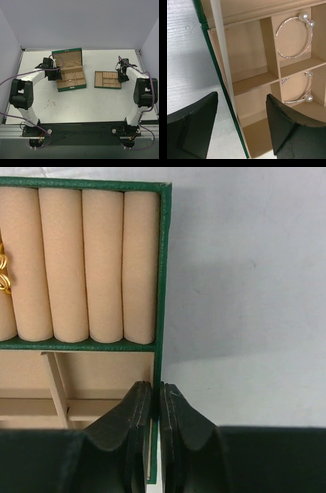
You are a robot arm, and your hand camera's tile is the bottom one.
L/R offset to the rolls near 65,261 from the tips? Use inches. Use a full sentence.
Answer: The arm's lateral step to align the jaws with the rolls near 65,261 is 1.4 in left.
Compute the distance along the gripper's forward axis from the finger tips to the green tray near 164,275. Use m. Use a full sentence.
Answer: Measured along the approach axis, the fingertips are short of the green tray near 164,275 by 0.016 m.
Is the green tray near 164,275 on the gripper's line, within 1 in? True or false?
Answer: false
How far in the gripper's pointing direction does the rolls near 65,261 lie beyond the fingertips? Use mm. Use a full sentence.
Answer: Depth-wise, along the approach, the rolls near 65,261 lies in front of the fingers by 17 mm.
